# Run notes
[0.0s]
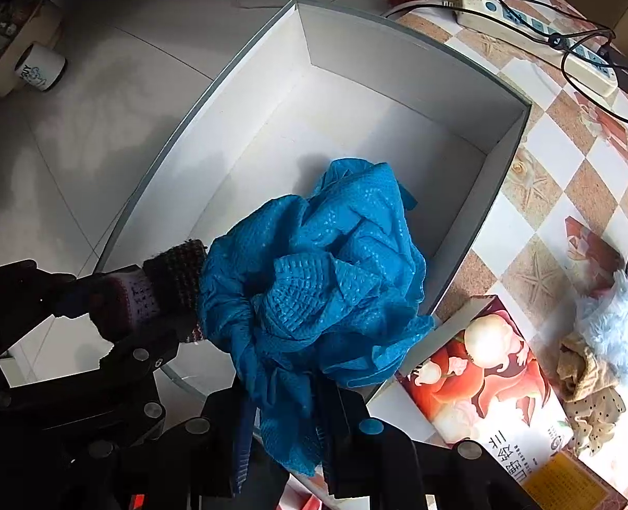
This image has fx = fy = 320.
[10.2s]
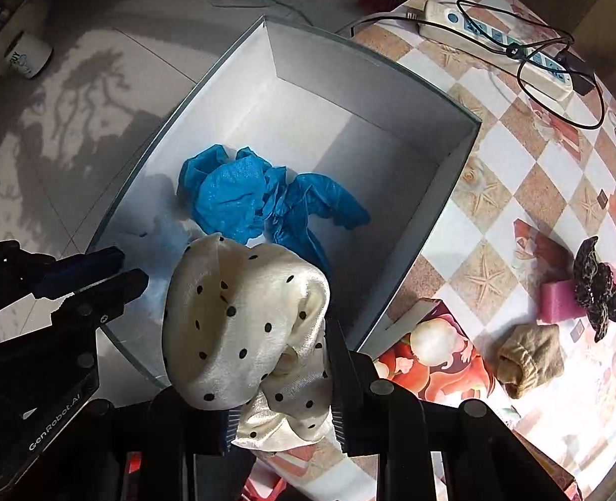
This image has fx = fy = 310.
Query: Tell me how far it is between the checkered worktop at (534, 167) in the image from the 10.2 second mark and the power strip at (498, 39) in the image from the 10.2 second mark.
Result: 6.6 inches
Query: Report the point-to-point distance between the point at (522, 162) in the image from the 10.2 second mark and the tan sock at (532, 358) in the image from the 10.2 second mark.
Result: 8.2 inches
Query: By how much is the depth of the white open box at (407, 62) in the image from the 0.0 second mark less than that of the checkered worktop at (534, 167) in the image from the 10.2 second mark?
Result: 2.2 inches
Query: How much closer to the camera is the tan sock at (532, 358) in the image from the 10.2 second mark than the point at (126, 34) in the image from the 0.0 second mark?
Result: 34.5 inches
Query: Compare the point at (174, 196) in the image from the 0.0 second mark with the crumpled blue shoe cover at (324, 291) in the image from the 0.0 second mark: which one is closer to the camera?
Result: the crumpled blue shoe cover at (324, 291) in the image from the 0.0 second mark
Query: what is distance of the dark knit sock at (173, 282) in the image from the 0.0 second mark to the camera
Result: 5.9 inches
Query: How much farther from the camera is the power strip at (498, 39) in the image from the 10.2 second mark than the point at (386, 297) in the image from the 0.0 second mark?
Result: 6.6 inches
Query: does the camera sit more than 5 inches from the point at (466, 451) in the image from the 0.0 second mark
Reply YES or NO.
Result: NO
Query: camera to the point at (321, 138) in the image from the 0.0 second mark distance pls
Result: 11.2 inches
